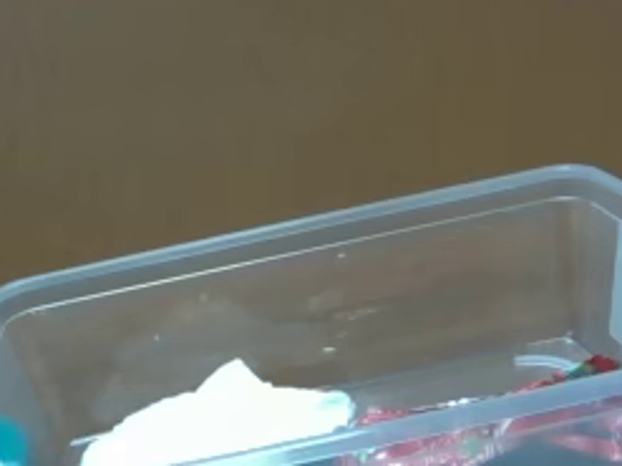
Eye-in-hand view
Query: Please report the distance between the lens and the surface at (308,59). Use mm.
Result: 584 mm
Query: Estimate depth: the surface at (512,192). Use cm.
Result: 43.6 cm
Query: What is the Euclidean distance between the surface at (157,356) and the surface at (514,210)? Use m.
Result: 0.204 m
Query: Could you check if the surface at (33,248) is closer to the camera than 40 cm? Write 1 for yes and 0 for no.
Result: 0
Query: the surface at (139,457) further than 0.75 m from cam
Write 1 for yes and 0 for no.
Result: 0
